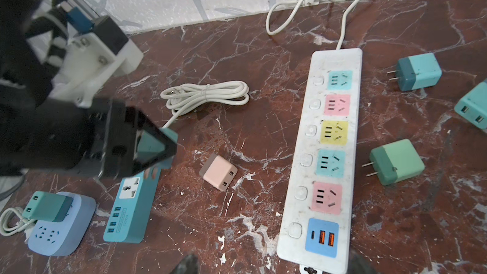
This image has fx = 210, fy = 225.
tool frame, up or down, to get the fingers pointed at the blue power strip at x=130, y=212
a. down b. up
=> a
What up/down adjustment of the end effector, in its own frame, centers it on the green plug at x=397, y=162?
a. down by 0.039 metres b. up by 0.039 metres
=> a
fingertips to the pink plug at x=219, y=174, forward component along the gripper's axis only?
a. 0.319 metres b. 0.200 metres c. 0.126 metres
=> b
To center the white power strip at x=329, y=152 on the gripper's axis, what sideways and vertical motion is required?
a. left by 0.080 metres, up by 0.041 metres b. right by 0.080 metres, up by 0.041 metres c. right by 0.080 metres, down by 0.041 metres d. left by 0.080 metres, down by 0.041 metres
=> c
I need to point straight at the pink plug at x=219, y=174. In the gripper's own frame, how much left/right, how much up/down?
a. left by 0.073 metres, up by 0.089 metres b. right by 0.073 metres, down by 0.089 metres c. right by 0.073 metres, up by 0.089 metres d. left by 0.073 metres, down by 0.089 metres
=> d
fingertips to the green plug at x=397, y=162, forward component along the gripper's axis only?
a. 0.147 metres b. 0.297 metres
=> a
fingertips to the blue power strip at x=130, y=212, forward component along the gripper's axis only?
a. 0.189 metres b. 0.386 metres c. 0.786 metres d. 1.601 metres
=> a
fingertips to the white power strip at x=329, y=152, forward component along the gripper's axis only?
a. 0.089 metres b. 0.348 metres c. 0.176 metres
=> c
